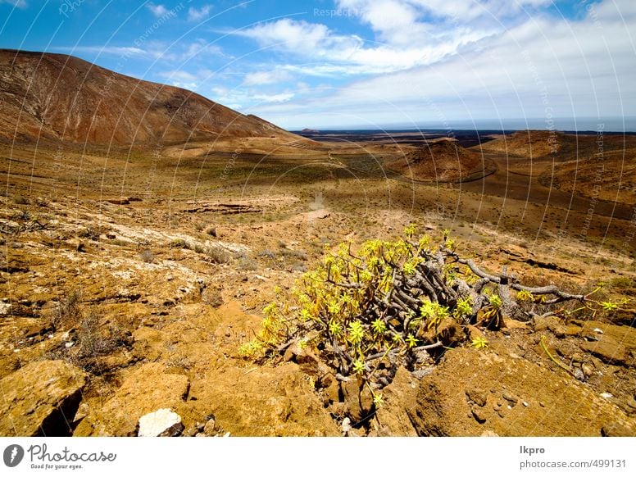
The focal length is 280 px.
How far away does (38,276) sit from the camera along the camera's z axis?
548 cm

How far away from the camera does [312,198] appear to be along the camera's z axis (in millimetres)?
30776

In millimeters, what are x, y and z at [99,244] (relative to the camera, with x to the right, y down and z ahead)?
(-6280, 176, 8042)

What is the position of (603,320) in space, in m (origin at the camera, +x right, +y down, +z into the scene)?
(4.95, 1.41, 4.96)

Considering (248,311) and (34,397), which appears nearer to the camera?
(34,397)

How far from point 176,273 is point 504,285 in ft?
24.4

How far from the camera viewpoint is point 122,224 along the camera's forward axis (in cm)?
1154

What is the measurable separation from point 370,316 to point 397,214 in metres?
22.6

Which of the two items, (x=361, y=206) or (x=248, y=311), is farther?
(x=361, y=206)

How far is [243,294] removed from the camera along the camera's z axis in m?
7.27

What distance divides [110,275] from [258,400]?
5239 millimetres

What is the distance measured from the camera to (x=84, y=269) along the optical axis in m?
6.23

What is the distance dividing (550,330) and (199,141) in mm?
88588

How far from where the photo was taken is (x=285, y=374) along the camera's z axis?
379 cm

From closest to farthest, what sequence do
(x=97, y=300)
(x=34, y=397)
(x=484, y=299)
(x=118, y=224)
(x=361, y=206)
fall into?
(x=34, y=397) < (x=484, y=299) < (x=97, y=300) < (x=118, y=224) < (x=361, y=206)

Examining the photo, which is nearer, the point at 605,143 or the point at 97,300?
the point at 97,300

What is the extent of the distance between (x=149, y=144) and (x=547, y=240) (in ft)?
273

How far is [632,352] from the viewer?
345cm

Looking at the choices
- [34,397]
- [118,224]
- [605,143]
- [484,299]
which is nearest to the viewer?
[34,397]

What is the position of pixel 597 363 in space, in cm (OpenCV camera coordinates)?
(333, 149, 341)

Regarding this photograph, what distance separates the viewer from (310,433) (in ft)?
9.37

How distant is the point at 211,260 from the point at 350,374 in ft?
23.4

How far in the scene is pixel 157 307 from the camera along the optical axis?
18.8 ft
